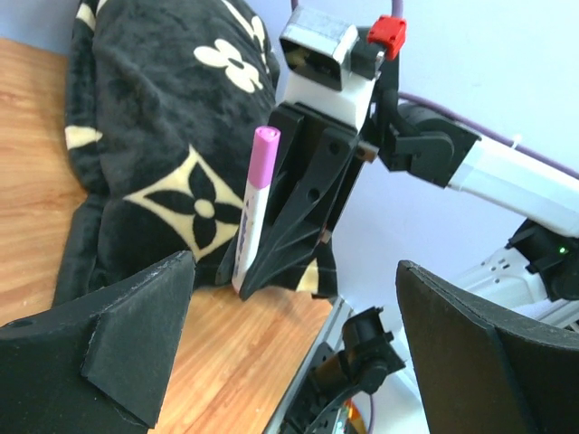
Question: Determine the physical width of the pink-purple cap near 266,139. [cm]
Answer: 1.2 centimeters

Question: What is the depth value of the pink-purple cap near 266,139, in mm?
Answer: 167 millimeters

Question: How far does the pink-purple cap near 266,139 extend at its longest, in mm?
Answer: 32 millimeters

